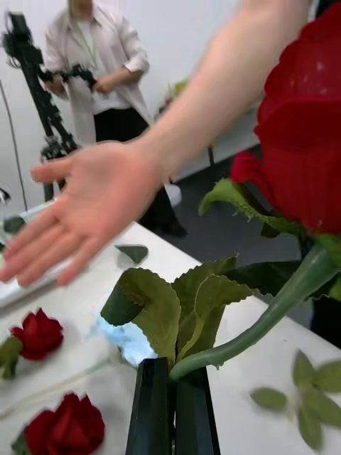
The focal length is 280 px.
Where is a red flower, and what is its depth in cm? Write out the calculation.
Location: (38, 337)
Edge pixels: (25, 319), (50, 353)
Size in pixels = √((50 - 25)² + (353 - 319)²) = 42 px
Real size ≈ 7.7 cm
Depth = focal length · real size / size in pixels = 280 · 7.7 / 42 = 51.3 cm
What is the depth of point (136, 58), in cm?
157.7
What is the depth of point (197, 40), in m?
2.383
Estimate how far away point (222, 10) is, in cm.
239.1
